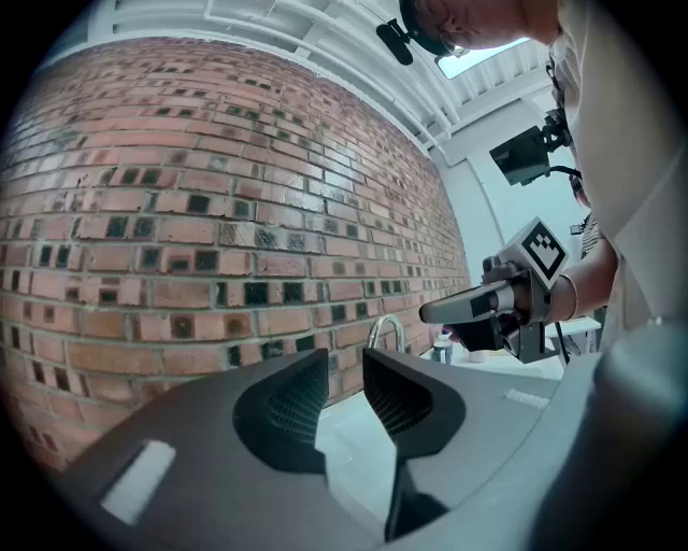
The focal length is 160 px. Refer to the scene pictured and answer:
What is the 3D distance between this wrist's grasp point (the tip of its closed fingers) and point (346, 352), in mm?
329

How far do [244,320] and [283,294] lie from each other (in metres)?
0.095

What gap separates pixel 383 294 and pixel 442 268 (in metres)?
0.596

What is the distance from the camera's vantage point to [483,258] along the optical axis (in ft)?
3.939

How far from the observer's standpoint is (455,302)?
15.4 cm

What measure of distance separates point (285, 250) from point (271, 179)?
19.5cm

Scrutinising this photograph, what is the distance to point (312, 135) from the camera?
47.8 cm

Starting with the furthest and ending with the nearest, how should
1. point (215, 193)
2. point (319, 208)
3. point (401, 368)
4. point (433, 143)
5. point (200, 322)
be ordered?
point (433, 143), point (319, 208), point (215, 193), point (200, 322), point (401, 368)

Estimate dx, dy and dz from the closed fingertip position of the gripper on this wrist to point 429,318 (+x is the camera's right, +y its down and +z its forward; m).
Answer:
(0.090, 0.000, 0.063)

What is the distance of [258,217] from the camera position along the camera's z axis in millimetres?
329

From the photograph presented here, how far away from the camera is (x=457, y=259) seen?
1136 millimetres

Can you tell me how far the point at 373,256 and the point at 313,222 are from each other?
0.228m

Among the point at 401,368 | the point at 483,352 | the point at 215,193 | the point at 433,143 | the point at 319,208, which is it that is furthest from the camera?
the point at 433,143

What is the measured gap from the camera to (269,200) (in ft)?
1.148

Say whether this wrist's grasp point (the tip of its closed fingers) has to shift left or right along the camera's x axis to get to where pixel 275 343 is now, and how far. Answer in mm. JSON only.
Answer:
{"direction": "left", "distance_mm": 152}

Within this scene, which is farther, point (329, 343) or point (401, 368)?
point (329, 343)

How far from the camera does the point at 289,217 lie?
376 mm

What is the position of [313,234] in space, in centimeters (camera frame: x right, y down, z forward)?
(-8.3, -10.0, 40.9)

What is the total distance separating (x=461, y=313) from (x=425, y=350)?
606mm

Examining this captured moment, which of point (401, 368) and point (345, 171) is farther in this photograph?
point (345, 171)

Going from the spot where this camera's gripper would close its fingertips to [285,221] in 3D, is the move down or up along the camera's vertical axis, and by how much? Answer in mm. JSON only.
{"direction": "up", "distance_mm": 177}

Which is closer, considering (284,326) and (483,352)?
(284,326)

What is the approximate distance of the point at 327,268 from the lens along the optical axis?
0.414 m

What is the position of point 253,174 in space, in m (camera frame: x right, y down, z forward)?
(-0.226, -0.240, 0.332)

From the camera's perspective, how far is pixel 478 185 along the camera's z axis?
3.927 feet

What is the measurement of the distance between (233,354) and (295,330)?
13.3cm

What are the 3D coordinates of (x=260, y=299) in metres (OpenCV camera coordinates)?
(-0.172, 0.055, 0.305)
